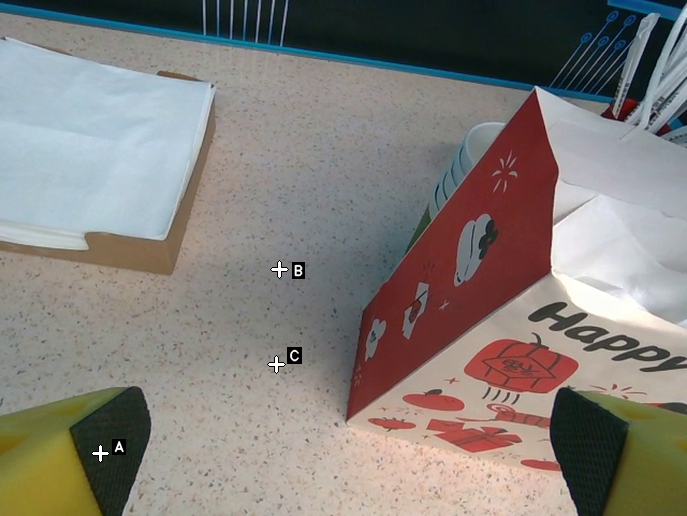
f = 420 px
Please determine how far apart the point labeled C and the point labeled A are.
296 mm
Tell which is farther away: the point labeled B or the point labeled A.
the point labeled B
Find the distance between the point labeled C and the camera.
367 mm
